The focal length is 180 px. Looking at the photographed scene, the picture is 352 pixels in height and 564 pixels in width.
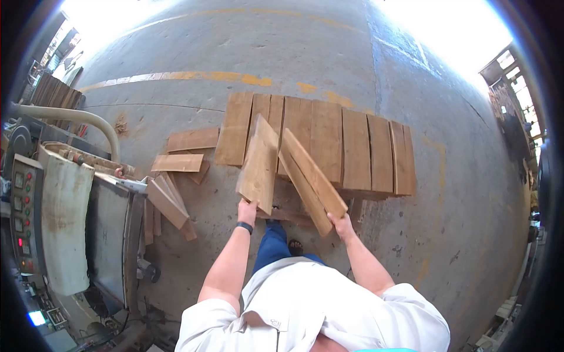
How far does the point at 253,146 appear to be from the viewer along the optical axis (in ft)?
2.448

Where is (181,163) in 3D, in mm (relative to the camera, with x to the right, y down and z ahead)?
(-814, -184, 1383)

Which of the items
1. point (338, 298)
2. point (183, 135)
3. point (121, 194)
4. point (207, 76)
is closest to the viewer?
point (338, 298)

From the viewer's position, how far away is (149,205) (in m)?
1.268

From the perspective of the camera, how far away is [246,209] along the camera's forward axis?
58.5cm

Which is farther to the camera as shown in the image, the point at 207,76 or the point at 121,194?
the point at 207,76

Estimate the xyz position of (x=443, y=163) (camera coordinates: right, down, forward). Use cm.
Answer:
(225.0, -29.3, 163.5)

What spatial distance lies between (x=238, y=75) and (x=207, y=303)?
195.8cm

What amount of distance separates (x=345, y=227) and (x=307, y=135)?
614 millimetres

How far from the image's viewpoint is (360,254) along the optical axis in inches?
19.78

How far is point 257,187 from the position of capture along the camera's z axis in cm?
67.8

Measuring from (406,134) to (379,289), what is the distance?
1.185 m

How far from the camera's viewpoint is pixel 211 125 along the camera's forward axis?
1519 millimetres

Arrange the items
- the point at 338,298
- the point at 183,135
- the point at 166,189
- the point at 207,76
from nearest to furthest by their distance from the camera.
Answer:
the point at 338,298 < the point at 166,189 < the point at 183,135 < the point at 207,76

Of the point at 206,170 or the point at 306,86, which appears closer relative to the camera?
the point at 206,170

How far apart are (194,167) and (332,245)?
4.375ft

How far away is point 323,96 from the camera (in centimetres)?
163.8

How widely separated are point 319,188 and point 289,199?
2.458 ft

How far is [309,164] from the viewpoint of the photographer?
73.9 centimetres

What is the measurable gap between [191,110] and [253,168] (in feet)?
4.413

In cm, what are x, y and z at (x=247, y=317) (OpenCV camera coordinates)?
(-4.4, 20.5, 22.2)

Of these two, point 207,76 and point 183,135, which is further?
point 207,76

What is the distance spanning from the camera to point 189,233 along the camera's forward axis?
1.381 metres
